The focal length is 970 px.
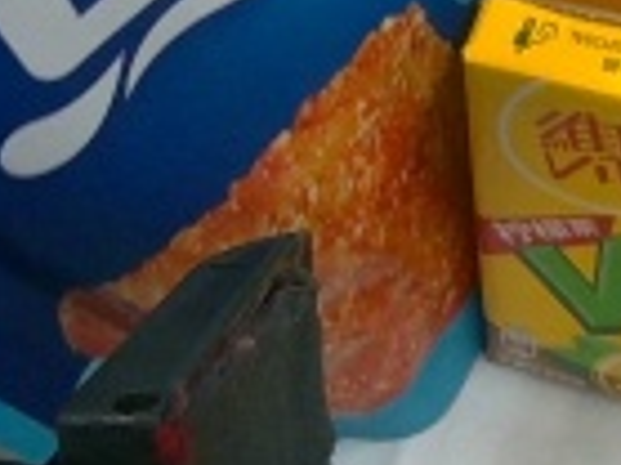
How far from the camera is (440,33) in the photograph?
0.146m

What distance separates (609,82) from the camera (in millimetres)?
121

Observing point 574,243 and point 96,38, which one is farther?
point 574,243

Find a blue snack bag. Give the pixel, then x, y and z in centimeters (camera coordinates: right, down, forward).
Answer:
(29, 6), at (-2.4, -2.0, 9.5)

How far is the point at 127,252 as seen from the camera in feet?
0.399

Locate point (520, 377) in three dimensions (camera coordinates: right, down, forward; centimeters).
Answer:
(4.7, 3.3, 21.5)

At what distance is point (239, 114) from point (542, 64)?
3.9cm

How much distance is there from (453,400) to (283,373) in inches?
5.14

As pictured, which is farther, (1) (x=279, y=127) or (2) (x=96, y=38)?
(1) (x=279, y=127)

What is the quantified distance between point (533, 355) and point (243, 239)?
91 mm

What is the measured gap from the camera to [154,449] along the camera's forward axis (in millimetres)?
71

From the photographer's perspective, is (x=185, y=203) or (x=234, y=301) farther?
(x=185, y=203)

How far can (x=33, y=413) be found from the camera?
0.126 m

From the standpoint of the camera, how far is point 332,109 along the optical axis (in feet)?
0.436

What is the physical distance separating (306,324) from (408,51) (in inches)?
2.35

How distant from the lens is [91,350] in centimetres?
13.6

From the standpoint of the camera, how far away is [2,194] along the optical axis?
105 millimetres

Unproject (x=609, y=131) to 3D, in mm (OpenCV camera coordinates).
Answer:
(40, -14, 127)
